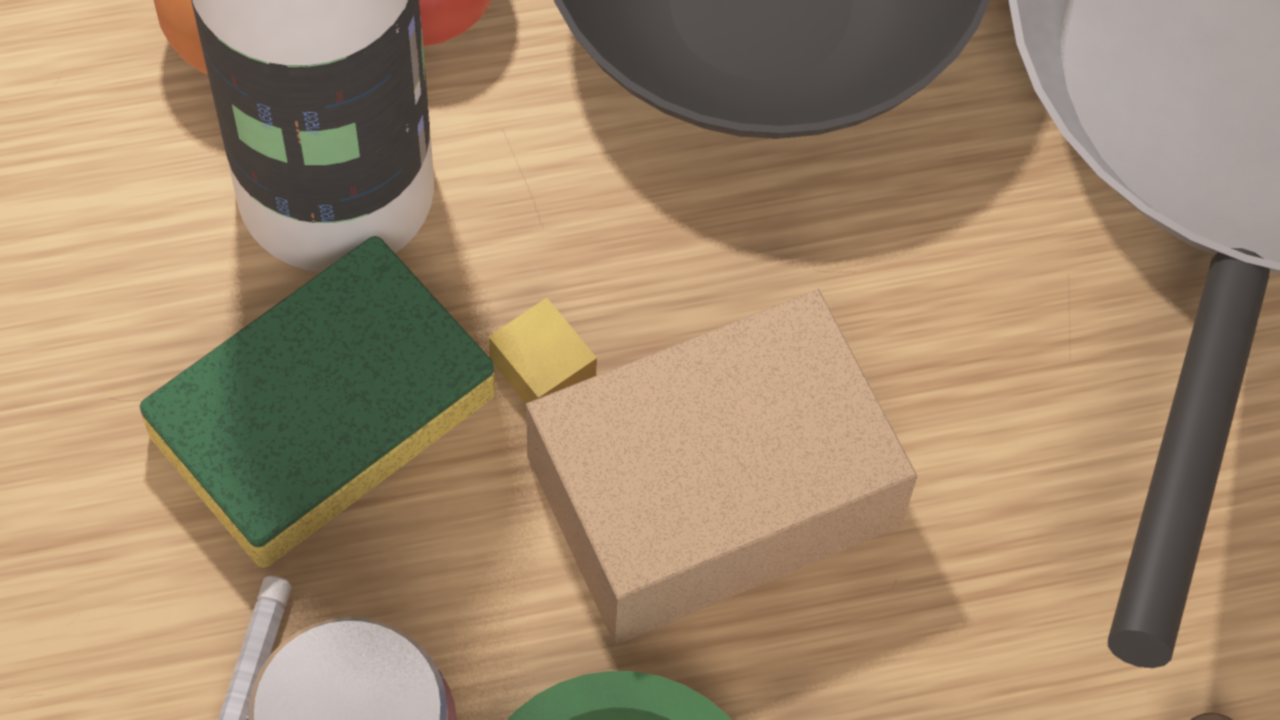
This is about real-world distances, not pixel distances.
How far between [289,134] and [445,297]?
0.12 meters

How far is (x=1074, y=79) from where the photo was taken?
105.9 centimetres

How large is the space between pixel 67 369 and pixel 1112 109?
1.356ft

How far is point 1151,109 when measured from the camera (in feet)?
3.46

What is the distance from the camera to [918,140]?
1.05 meters

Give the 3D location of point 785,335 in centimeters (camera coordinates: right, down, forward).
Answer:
(5.2, -0.9, 95.8)

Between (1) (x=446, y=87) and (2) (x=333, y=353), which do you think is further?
(1) (x=446, y=87)

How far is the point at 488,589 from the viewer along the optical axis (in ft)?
3.17

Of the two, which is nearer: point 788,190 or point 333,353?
point 333,353

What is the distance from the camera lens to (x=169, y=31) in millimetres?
1016

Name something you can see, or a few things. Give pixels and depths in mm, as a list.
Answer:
- sponge (319,400): 967 mm
- block (541,353): 985 mm

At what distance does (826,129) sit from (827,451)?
0.13 meters

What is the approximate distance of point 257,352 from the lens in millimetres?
975

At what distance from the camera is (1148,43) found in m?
1.07

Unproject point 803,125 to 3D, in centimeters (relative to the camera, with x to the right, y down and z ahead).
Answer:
(6.0, -8.6, 99.1)

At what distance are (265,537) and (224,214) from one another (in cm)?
14.7

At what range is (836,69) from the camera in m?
1.06

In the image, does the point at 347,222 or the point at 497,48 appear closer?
the point at 347,222
